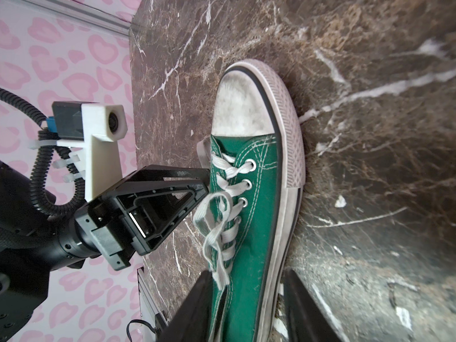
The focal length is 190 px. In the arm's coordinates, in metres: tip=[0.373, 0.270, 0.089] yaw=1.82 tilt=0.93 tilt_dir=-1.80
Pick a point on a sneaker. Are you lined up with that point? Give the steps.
Sneaker: at (245, 216)
Where the gripper would land if lowered straight down: (323, 236)
Error right in the picture ≈ -0.056 m
Error up in the picture ≈ 0.008 m
Picture right, in the arm's axes = (cos(yaw), sin(yaw)) = (cos(1.82), sin(1.82)) = (-0.247, 0.969)
Picture up, in the arm's axes = (-sin(yaw), cos(yaw)) = (-0.969, -0.247)
Move = error right × picture right + error up × picture up = -0.056 × (-0.247, 0.969) + 0.008 × (-0.969, -0.247) = (0.006, -0.056) m
Goal = tip + move = (0.373, 0.270) + (0.006, -0.056) = (0.379, 0.214) m
Length of the move = √(0.006² + (-0.056)²) = 0.056 m
Lined up (within 0.02 m)? 0.056 ≥ 0.02, so no
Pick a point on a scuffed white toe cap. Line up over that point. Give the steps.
Scuffed white toe cap: at (241, 115)
Where the gripper would land if lowered straight down: (323, 236)
Error right in the picture ≈ -0.045 m
Error up in the picture ≈ 0.085 m
Picture right, in the arm's axes = (cos(yaw), sin(yaw)) = (cos(1.82), sin(1.82)) = (-0.247, 0.969)
Picture up, in the arm's axes = (-sin(yaw), cos(yaw)) = (-0.969, -0.247)
Move = error right × picture right + error up × picture up = -0.045 × (-0.247, 0.969) + 0.085 × (-0.969, -0.247) = (-0.071, -0.065) m
Goal = tip + move = (0.373, 0.270) + (-0.071, -0.065) = (0.302, 0.205) m
Length of the move = √((-0.071)² + (-0.065)²) = 0.096 m
Lined up already (within 0.02 m)? 0.096 ≥ 0.02, so no
